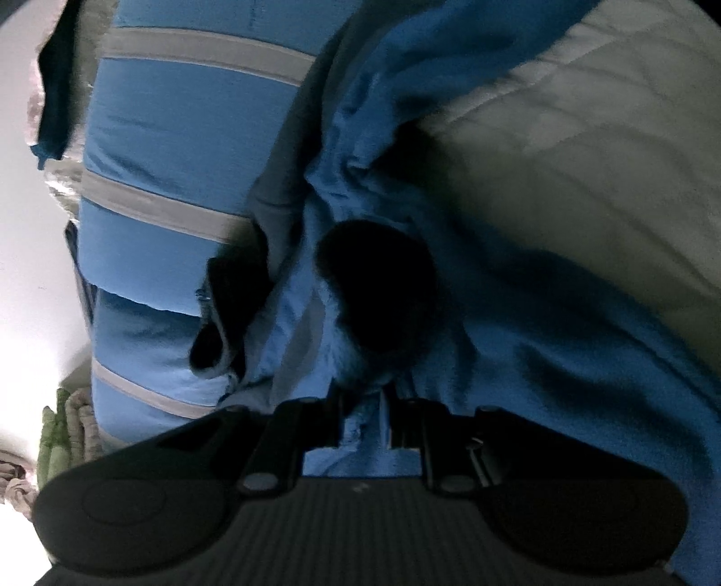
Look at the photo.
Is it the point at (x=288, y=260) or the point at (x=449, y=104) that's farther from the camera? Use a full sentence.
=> In terms of distance to the camera, between the point at (x=288, y=260) and the point at (x=449, y=104) the larger belongs to the point at (x=288, y=260).
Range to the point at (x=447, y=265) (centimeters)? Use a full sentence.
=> Seen from the camera, the point at (x=447, y=265) lies at a depth of 15.8 centimetres.
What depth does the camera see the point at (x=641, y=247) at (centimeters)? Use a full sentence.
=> The distance between the lens and the point at (x=641, y=247) is 9.4 centimetres.
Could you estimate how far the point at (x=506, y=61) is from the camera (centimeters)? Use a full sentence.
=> The z-distance from the camera to the point at (x=506, y=61) is 12.9 centimetres.
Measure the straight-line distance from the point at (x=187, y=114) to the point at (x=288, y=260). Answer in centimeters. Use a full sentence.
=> The vector from the point at (x=187, y=114) to the point at (x=288, y=260) has a length of 20.8 centimetres.
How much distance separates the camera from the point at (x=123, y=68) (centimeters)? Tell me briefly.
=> The depth at the point at (x=123, y=68) is 24.3 centimetres.
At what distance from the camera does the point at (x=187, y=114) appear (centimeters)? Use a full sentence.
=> The point at (x=187, y=114) has a depth from the camera of 29.4 centimetres.
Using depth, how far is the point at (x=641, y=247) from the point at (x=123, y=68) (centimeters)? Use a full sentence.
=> The actual distance between the point at (x=641, y=247) and the point at (x=123, y=68) is close to 48.4 centimetres.
